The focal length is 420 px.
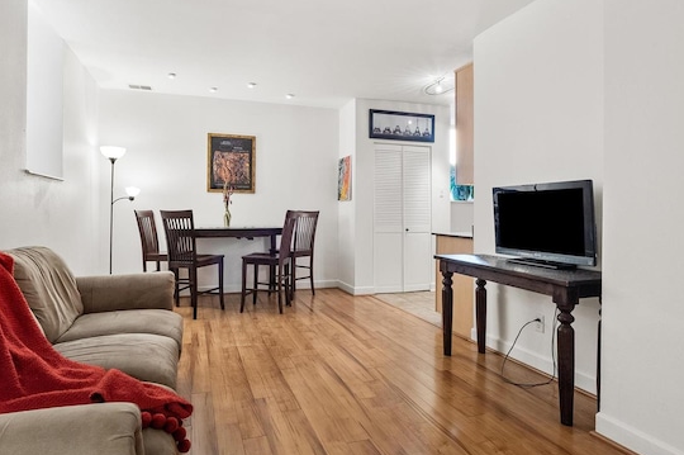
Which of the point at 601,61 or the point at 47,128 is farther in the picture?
the point at 47,128

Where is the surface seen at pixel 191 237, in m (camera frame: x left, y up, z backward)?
(1.51, -0.10, -4.24)

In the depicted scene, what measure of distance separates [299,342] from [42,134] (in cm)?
248

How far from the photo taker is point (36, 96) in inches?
115

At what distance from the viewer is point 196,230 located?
4386 mm

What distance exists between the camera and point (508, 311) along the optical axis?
122 inches

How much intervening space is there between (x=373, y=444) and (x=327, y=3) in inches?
105

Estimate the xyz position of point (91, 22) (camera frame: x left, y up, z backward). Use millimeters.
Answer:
(1920, 1575, -3166)

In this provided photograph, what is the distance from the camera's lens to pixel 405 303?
4.88 m

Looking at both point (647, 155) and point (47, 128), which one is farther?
point (47, 128)

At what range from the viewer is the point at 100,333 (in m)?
2.06

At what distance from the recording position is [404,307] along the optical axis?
4690 millimetres

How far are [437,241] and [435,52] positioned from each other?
1.73 metres

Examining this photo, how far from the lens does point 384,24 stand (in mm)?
3188

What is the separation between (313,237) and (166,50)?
2496mm

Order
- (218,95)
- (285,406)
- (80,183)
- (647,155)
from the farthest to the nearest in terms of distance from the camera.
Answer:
(218,95), (80,183), (285,406), (647,155)

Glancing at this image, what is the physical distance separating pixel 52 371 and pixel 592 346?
2635 millimetres

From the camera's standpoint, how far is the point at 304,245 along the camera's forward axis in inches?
199

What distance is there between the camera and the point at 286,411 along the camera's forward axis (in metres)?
2.24

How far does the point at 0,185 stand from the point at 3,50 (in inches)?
29.7

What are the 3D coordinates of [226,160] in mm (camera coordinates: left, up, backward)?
(1490, 864, -5395)

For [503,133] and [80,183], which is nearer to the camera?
[503,133]

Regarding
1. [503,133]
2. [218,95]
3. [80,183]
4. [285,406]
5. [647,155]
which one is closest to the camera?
[647,155]
